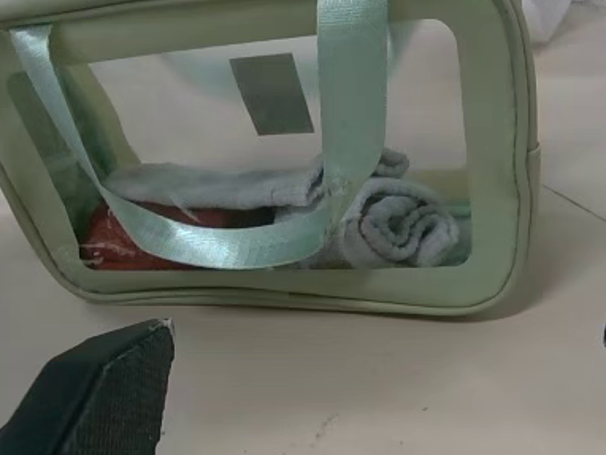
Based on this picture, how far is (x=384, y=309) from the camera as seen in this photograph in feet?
0.92

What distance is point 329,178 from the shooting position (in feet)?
0.78

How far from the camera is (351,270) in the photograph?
27.9cm

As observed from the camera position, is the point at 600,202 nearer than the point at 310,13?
No

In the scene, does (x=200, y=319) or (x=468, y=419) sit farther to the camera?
(x=200, y=319)

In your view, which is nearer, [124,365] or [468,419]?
[124,365]

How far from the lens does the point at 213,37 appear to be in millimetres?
235

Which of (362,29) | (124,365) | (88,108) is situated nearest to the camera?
(124,365)

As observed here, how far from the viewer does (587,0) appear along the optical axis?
0.59 metres

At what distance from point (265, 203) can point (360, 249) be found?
4.6 centimetres

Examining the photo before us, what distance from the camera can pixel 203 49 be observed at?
0.25m

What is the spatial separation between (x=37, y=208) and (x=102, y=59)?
0.10m

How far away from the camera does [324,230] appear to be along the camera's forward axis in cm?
24.7

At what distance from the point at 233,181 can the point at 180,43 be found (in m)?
0.06

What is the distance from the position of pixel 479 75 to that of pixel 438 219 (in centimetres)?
6.6

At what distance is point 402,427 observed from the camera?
0.760 ft

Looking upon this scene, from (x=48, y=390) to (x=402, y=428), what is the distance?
0.18m

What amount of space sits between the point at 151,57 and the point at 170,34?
1.7 cm

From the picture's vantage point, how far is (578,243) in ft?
0.97

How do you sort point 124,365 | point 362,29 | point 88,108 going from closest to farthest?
point 124,365
point 362,29
point 88,108

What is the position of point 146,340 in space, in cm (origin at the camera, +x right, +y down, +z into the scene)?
(-2.2, 1.6, 8.8)

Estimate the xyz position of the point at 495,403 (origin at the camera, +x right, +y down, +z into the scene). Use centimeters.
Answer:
(7.3, 6.7, 23.1)

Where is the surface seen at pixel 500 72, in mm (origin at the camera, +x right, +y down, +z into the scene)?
(69, -55, 221)
